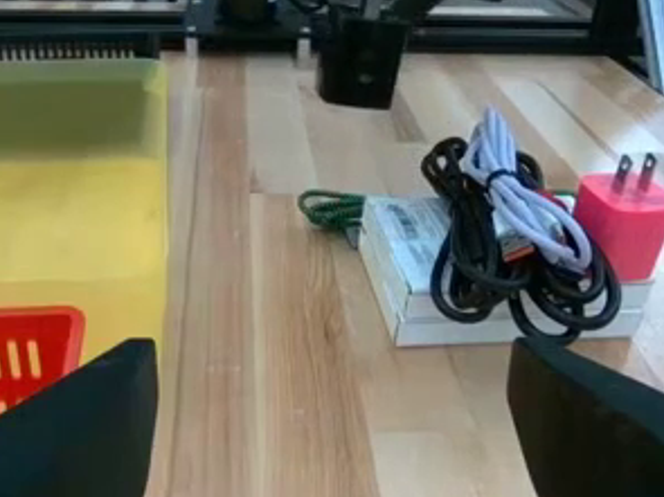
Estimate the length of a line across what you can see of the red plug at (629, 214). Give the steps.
Actual size ≈ 4.6 cm
Edge pixels: (607, 172), (656, 265)
Apparent size = √((656 - 607)² + (265 - 172)²) = 105 px
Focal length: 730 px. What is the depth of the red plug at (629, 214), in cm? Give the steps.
Depth = focal length × actual size / apparent size = 730 × 4.6 / 105 = 32.0 cm
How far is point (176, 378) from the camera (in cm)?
31.6
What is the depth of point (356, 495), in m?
0.265
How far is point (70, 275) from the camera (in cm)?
38.2
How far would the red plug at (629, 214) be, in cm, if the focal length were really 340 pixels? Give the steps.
Depth = focal length × actual size / apparent size = 340 × 4.6 / 105 = 14.9 cm
